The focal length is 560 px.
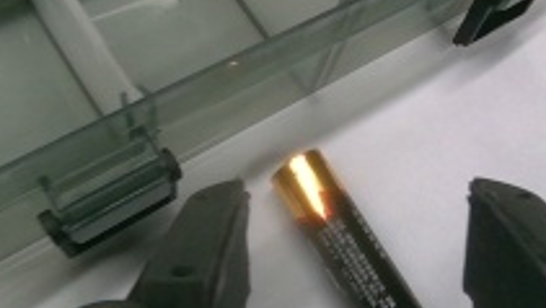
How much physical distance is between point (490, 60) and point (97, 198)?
123 millimetres

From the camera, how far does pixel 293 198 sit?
0.132 m

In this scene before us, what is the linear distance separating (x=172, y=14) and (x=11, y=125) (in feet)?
0.163

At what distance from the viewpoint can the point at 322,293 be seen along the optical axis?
13.2 centimetres

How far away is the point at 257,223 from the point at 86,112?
0.049m

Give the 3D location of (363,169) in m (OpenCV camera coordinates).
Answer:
(0.024, 0.004, 0.147)

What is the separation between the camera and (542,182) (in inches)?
6.07

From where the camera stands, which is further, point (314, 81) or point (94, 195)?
point (314, 81)

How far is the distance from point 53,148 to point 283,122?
0.222 feet

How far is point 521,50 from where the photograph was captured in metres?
0.171

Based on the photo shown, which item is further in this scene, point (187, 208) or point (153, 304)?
point (187, 208)

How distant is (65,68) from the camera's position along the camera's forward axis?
14.3 cm

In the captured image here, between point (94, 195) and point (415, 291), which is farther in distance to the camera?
point (415, 291)

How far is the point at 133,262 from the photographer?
128 millimetres

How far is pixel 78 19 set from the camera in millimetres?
103

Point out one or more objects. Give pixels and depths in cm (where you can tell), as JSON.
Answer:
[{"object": "battery", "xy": [350, 267], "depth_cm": 12.4}, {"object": "clear compartment box", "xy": [14, 45]}]

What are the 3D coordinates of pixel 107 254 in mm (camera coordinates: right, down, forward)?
(-37, 23, 128)

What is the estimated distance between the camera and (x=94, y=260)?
127 mm
